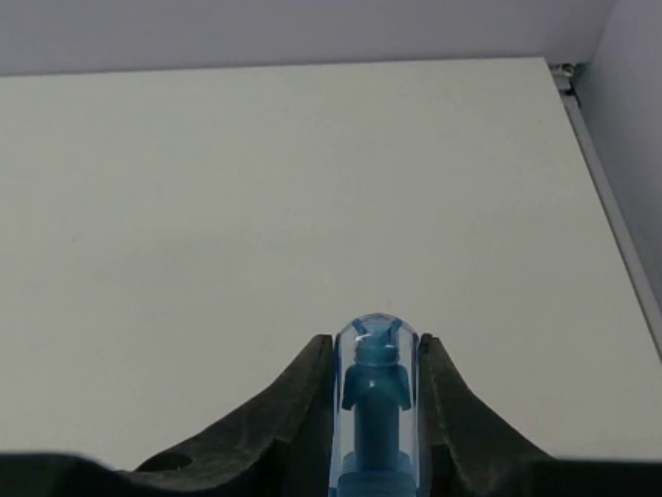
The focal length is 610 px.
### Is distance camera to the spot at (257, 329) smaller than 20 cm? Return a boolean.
False

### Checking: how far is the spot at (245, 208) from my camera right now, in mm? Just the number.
396

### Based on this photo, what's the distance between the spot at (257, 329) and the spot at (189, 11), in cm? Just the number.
22.7

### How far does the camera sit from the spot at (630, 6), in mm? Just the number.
413

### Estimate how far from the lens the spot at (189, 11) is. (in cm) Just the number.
43.0

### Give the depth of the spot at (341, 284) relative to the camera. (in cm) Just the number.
36.4

